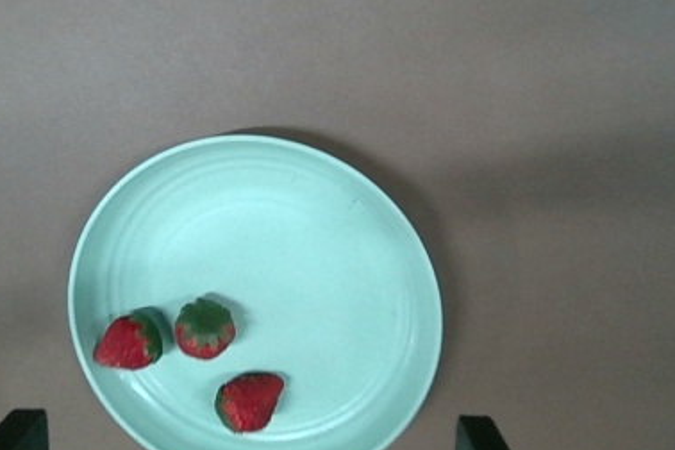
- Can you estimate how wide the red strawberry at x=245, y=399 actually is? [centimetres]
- 3.1 cm or so.
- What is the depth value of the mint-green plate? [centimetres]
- Roughly 37.2 cm.
